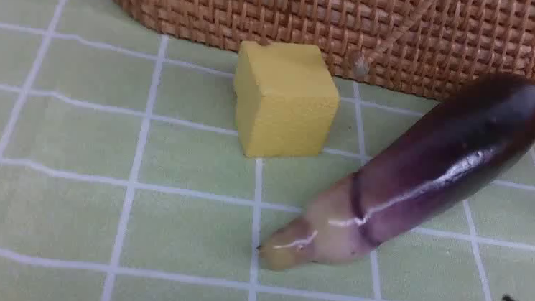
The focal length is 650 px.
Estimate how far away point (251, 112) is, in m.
0.267
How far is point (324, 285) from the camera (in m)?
0.244
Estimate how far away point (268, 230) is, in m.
0.253
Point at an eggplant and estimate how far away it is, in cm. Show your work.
Pixel: (437, 161)
Opposite edges: (383, 150), (431, 217)
Apparent span = √((431 − 383)² + (217 − 150)²) = 82 px
Actual span ≈ 3.3 cm
Depth = focal length × actual span / apparent span = 650 × 3.3 / 82 = 26.2 cm
